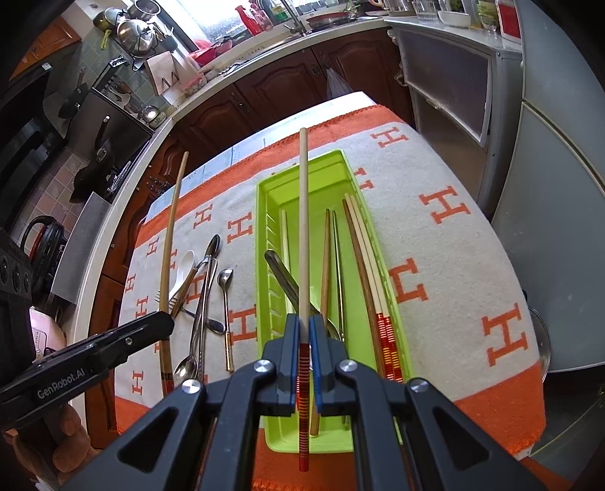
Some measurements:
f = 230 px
Input: Which object has the greater depth, the green tray near (264, 234) or the point at (252, 119)?
Output: point at (252, 119)
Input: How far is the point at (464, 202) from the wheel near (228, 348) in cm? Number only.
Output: No wheel in this image
Input: How far back from the lens is the point at (281, 231) in cm? Number only.
Output: 28.9
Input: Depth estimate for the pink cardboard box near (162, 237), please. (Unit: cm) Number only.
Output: Pink cardboard box not visible
Input: is the point at (123, 226) closer than 100 centimeters to the camera
Yes or no?
Output: Yes
Input: Which is nearest the camera out of the single pale chopstick near (304, 226) and the point at (303, 349)?
Output: point at (303, 349)
